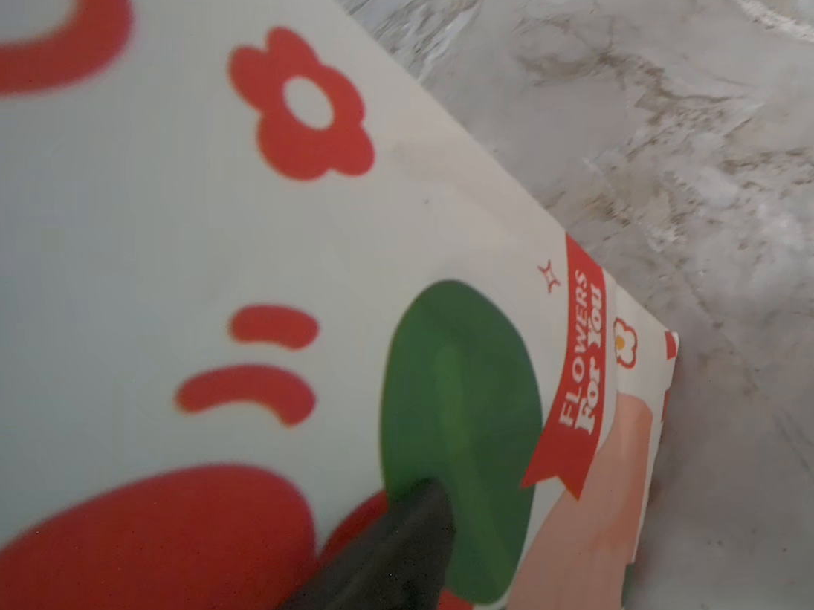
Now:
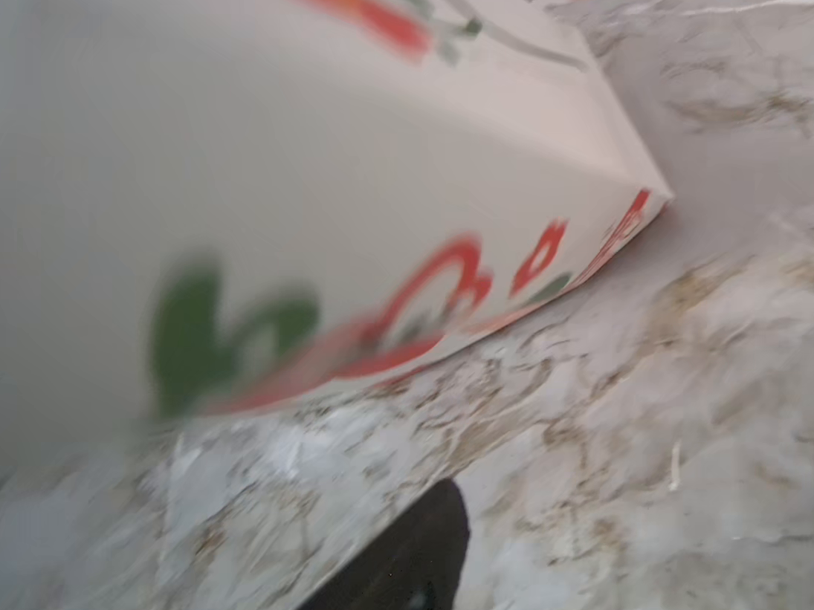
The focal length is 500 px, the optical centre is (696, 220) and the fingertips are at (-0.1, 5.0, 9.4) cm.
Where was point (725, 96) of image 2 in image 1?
[564, 51]
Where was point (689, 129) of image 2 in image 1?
[531, 82]
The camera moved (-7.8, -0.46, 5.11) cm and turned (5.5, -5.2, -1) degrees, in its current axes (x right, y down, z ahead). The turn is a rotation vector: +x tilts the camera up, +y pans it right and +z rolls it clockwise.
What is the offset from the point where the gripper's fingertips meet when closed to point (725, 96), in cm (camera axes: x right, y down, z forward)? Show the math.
In image 1: (564, 51)
Lens distortion: small
With the camera's turn undone = (564, 51) rotated by (-5.5, 5.2, 1) degrees = (617, 104)
Shift in x = 617 - 725 = -108 px
Pixels from centre = 617 - 696 = -79 px
Depth = (focal length * move right - pixels from centre * move ahead) / shift = (500 * (-7.8) - (-79) * 5.11) / (-108) = (-3900 - (-403.69)) / (-108) = -3496.31 / (-108) = 32.4 cm
Right of the camera: about 1.9 cm
Down from the camera: about -7.5 cm
From the fingertips = (right, down, depth) - fingertips = (1.9, -7.5, 32.4) - (-0.1, 5.0, 9.4) = (2.0, -12.5, 23.0) cm
Would closing now pinch that exact spot? no
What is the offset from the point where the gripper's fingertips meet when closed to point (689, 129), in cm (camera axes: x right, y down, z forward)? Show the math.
In image 1: (531, 82)
Lens distortion: small
With the camera's turn undone = (531, 82) rotated by (-5.5, 5.2, 1) degrees = (585, 133)
Shift in x = 585 - 689 = -104 px
Pixels from centre = 585 - 696 = -111 px
Depth = (focal length * move right - pixels from centre * move ahead) / shift = (500 * (-7.8) - (-111) * 5.11) / (-104) = (-3900 - (-567.21)) / (-104) = -3332.79 / (-104) = 32.0 cm
Right of the camera: about -0.4 cm
Down from the camera: about -5.4 cm
From the fingertips = (right, down, depth) - fingertips = (-0.4, -5.4, 32.0) - (-0.1, 5.0, 9.4) = (-0.3, -10.4, 22.6) cm
Would closing now pinch that exact spot? no
